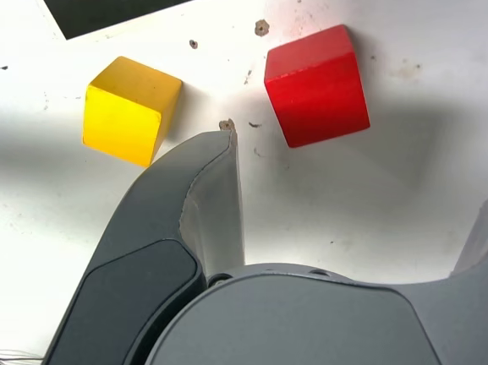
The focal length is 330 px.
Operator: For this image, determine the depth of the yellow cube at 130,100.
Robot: 16.5 centimeters
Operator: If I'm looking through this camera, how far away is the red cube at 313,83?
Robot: 14.5 centimeters
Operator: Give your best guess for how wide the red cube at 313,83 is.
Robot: 3.9 centimeters
